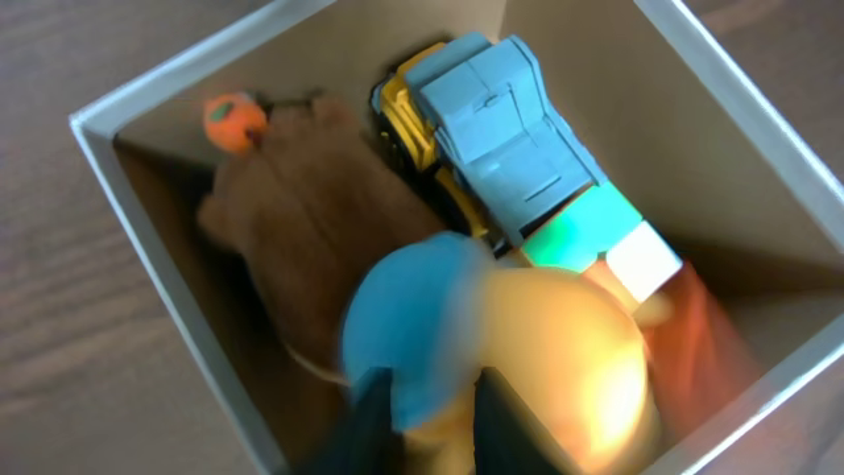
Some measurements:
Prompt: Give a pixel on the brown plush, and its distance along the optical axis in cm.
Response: (x=318, y=224), 13.3 cm

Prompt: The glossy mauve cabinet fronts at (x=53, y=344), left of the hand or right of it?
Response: I can't spot any glossy mauve cabinet fronts.

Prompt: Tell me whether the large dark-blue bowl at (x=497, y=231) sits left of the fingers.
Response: I can't see the large dark-blue bowl here.

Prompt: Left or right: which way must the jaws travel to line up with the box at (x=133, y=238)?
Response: Left.

